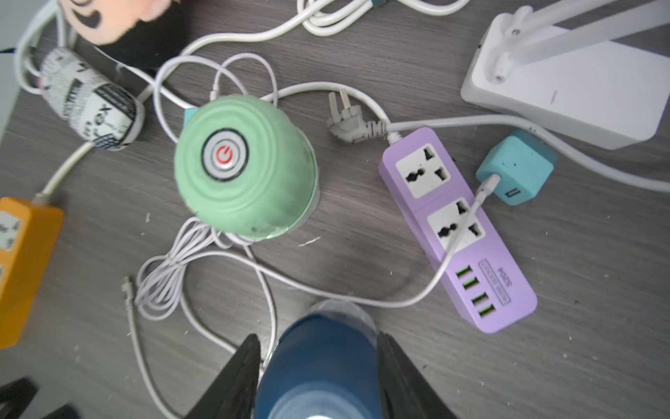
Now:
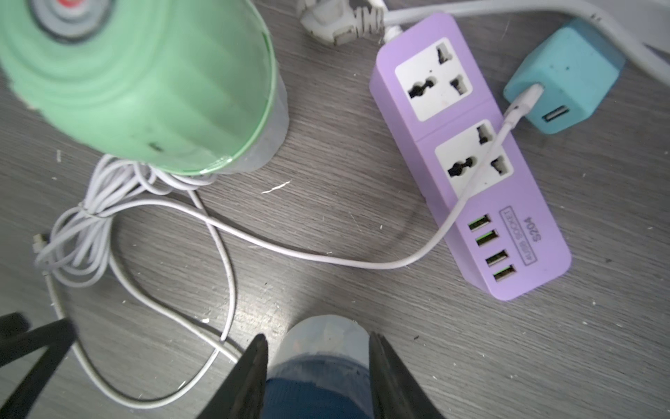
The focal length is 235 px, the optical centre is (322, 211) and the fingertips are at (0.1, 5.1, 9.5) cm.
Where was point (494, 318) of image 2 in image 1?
[488, 350]
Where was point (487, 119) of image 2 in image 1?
[463, 197]
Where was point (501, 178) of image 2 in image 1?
[477, 239]
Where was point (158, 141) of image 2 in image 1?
[256, 226]
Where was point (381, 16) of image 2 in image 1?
[385, 126]
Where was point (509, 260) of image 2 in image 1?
[490, 301]
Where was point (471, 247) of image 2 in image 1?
[460, 290]
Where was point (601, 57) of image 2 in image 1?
[539, 155]
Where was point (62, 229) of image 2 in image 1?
[151, 274]
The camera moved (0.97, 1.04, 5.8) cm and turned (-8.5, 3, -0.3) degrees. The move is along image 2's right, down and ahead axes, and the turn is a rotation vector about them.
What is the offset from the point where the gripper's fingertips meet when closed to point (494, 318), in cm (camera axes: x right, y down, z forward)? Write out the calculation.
Match in image 1: (488, 350)
Lens distortion: small
Corrected for the turn = (488, 350) rotated by (8.5, -3, 0.3) degrees = (459, 304)
Shift in x = 459 - 494 = -35 px
Pixels from centre = 459 - 322 = 137 px
Depth = (focal length * move right - pixels from centre * move ahead) / shift = (235 * 0.97 - 137 * 5.8) / (-35) = (227.95 - 794.6) / (-35) = -566.65 / (-35) = 16.2 cm
Right of the camera ~ 11.9 cm
Down from the camera ~ 6.9 cm
Offset = (right, down, depth) - fingertips = (11.9, 6.9, 16.2) - (0.1, 5.1, 9.5) = (11.8, 1.8, 6.7) cm
Would closing now pinch that exact spot? no
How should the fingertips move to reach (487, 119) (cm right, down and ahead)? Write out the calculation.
Match in image 1: (463, 197)
Lens distortion: small, but non-square pixels can throw off triangulation
Depth by eye ~ 13.2 cm
Right of the camera ~ 9.3 cm
Down from the camera ~ -4.8 cm
Offset = (right, down, depth) - fingertips = (9.3, -4.8, 13.2) - (0.1, 5.1, 9.5) = (9.2, -9.9, 3.7) cm
Would closing now pinch that exact spot? no
